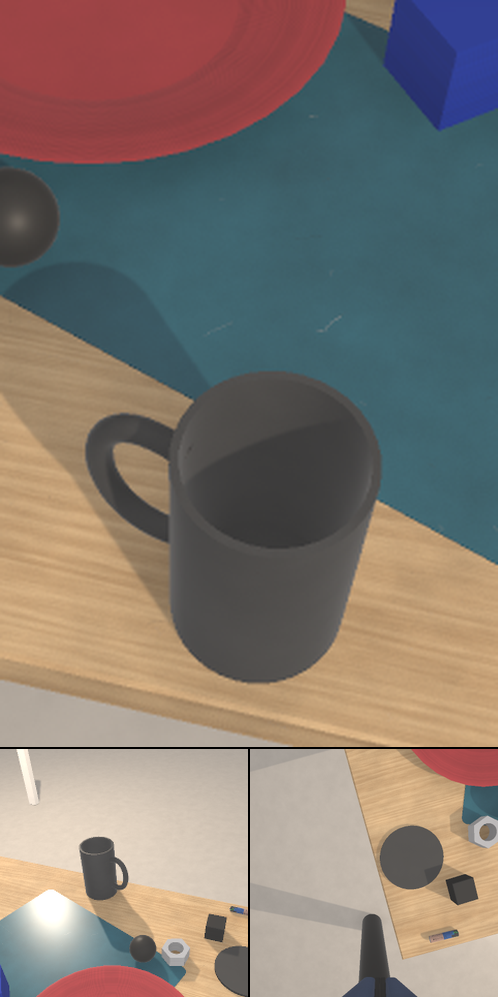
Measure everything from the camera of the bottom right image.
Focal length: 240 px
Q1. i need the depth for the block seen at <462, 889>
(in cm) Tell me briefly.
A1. The depth of the block seen at <462, 889> is 33.2 centimeters.

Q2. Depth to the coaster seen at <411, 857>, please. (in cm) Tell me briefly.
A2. The distance from the camera to the coaster seen at <411, 857> is 34.9 centimeters.

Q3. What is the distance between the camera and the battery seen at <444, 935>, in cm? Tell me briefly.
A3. The camera sees the battery seen at <444, 935> at a depth of 36.4 centimeters.

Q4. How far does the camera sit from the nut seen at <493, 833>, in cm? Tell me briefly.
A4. In camera coordinates, the nut seen at <493, 833> has a depth of 33.8 centimeters.

